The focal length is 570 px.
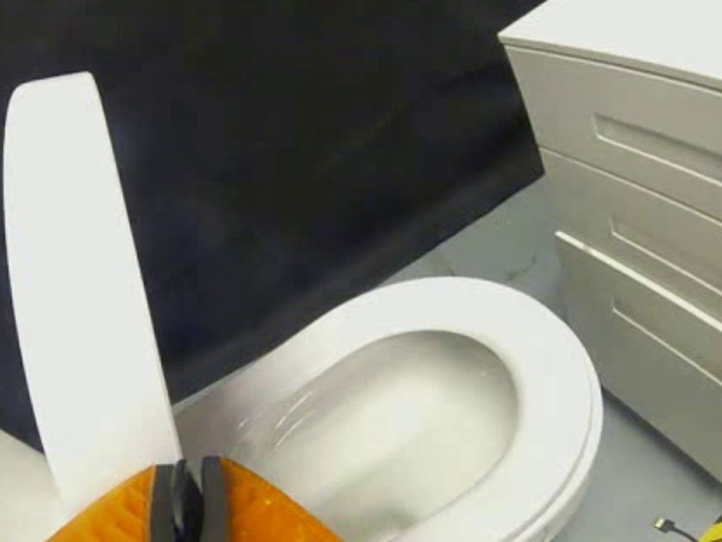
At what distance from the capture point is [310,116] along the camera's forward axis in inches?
40.77

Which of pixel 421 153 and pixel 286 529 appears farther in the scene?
pixel 421 153

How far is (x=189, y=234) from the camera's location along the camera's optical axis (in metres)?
1.042

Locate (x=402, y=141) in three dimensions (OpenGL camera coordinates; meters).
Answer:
(0.096, 0.305, -1.163)

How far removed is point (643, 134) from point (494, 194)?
92.3cm

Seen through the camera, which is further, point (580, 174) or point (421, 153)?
point (421, 153)

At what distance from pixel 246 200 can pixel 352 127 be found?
267mm

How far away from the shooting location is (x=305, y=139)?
105.6 centimetres

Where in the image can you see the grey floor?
[629,466]

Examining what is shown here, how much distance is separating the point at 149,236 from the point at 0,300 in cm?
32.7

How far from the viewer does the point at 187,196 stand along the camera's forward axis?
0.997 meters

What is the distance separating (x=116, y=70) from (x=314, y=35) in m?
0.366

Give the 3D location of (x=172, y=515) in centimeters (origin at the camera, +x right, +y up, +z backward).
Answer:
(-3.8, -6.4, -11.2)

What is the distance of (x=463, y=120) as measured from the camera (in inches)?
47.26

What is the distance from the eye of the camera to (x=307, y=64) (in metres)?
0.976

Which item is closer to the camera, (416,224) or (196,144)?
(196,144)

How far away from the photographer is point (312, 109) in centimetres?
102.8

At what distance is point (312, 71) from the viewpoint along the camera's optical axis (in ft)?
3.244
